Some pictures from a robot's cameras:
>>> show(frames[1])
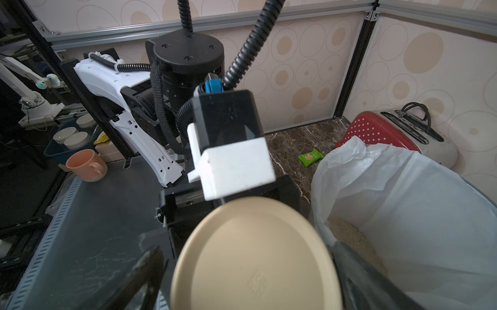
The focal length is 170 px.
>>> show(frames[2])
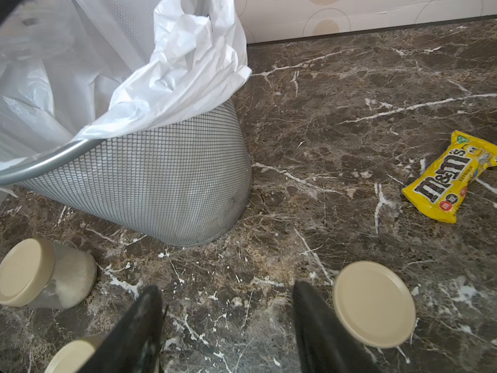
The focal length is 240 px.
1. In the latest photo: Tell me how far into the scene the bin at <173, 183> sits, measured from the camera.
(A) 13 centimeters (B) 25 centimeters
(B)
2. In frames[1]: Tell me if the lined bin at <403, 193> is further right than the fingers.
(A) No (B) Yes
(B)
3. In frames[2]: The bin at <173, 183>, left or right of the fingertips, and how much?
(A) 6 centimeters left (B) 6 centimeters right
(A)
